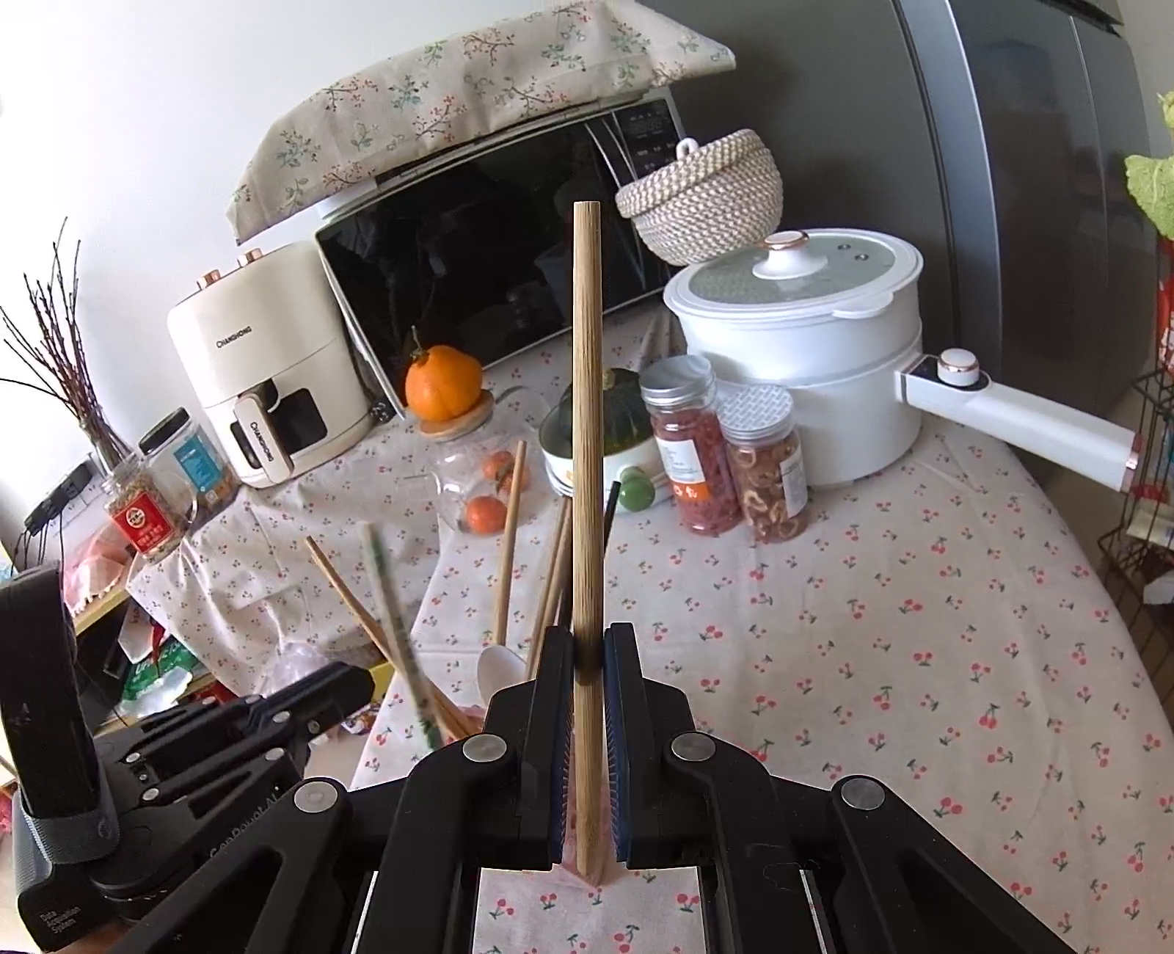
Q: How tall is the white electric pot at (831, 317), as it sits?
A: Its top is 19.5cm up.
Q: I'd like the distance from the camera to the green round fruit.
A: About 45.0cm.
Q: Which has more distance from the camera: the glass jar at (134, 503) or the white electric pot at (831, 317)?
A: My answer is the glass jar.
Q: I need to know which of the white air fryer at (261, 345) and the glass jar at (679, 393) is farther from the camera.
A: That would be the white air fryer.
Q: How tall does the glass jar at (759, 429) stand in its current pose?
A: Its top is 12.0cm up.
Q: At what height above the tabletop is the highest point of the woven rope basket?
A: Its top is 29.1cm up.
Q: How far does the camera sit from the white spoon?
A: The camera is 24.9cm from the white spoon.
